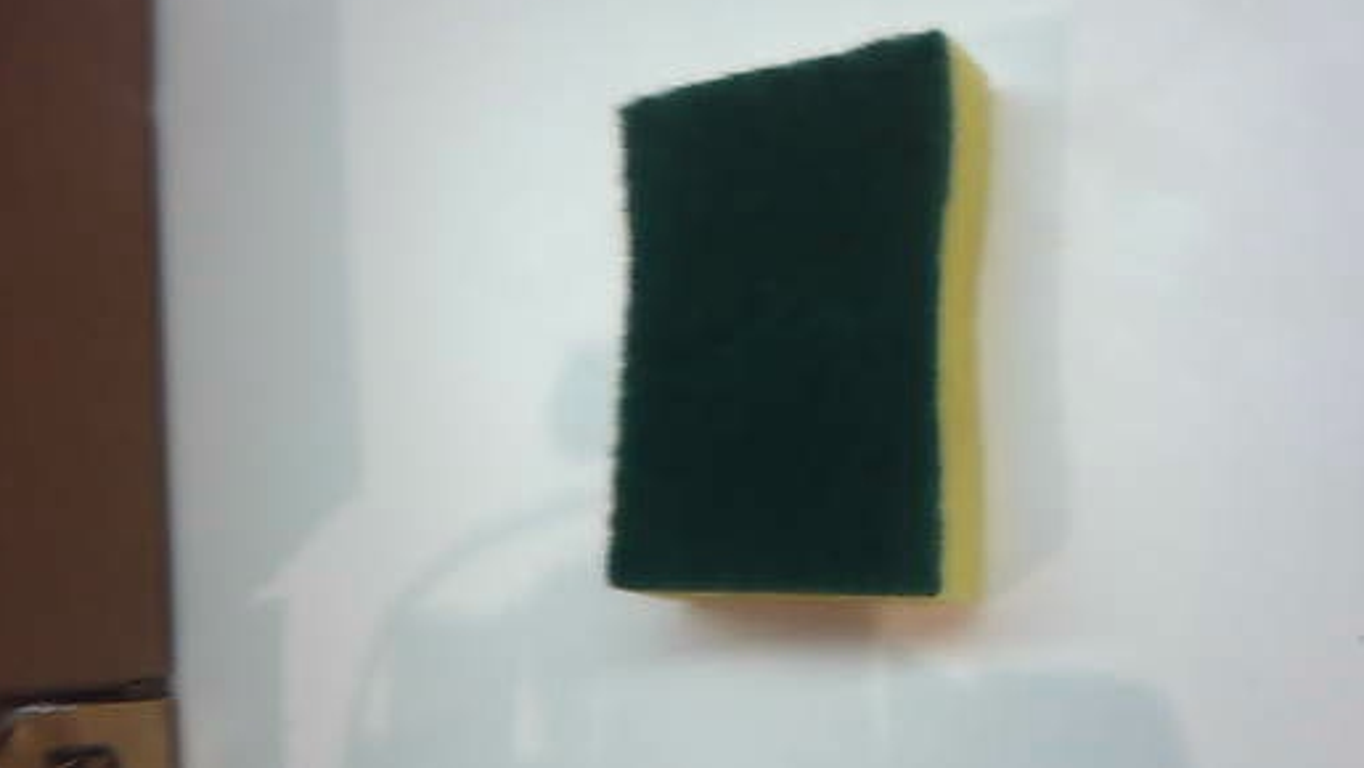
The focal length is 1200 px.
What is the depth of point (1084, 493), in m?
0.23
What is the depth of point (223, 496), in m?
0.36
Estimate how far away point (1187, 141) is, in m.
0.23
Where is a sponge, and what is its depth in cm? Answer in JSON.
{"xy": [803, 197], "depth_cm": 23.6}
